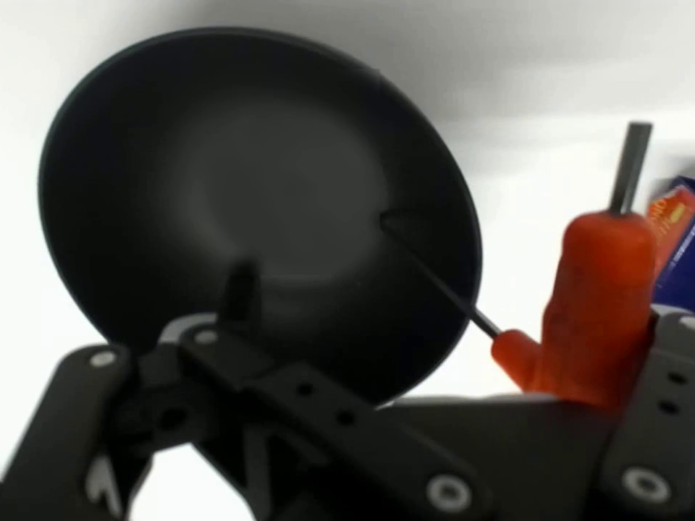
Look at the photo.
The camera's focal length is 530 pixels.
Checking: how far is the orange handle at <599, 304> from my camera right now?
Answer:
Roughly 11.8 cm from the viewpoint.
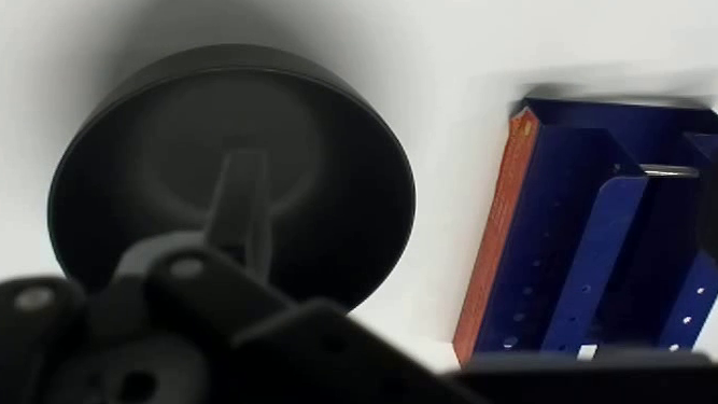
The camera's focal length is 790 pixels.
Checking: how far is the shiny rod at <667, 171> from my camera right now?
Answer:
Roughly 38.9 cm from the viewpoint.
